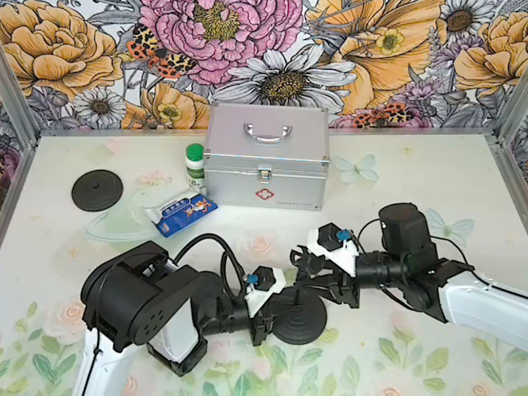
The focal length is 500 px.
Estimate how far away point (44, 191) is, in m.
1.13
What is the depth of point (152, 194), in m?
1.12
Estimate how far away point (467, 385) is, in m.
0.85
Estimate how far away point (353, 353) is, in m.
0.89
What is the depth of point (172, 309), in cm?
60.6
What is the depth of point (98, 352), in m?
0.59
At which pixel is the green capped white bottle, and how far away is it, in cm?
(195, 158), 105.3 cm
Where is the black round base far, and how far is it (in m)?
(93, 191), 1.104 m
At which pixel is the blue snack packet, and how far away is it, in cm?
(185, 210), 105.3 cm
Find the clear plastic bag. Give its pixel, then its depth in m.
(128, 222), 1.073 m
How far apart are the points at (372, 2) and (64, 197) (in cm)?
78.5
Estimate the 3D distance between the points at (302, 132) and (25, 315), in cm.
64.3
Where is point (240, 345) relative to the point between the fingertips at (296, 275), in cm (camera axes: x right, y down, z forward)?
-9.4, 14.0, 6.5
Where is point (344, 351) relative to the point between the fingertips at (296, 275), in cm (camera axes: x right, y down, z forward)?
9.1, 14.7, 5.7
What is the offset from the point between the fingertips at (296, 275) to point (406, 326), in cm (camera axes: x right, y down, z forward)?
21.2, 11.3, 8.8
